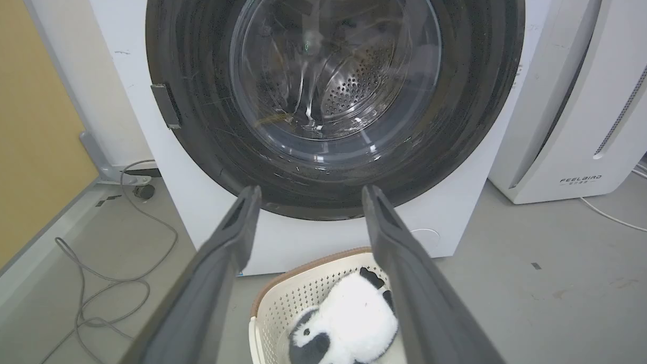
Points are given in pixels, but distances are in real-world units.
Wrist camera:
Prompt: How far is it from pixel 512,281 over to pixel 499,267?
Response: 4.1 centimeters

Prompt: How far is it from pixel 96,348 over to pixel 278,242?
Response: 46.1 centimeters

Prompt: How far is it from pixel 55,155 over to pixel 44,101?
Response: 16.6 centimeters

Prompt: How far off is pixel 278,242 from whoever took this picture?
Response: 56.1 centimeters

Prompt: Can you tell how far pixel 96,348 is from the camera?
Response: 52.5 centimeters

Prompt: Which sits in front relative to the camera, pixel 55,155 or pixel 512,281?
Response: pixel 512,281

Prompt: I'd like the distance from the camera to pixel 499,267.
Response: 65.9 centimeters

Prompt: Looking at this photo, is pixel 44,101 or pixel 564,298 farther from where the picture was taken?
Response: pixel 44,101

